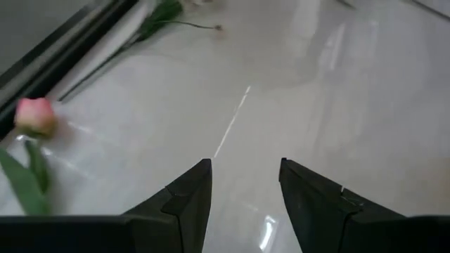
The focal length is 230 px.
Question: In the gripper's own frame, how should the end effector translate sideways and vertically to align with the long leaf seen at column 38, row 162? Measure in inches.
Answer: Left: 8.6in and down: 2.6in.

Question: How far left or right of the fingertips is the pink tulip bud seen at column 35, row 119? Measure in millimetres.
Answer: Left: 218mm.

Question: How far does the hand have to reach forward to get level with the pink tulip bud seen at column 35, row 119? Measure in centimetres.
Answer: 13.5cm.

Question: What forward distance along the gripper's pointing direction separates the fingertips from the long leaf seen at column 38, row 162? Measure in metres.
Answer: 0.124m.

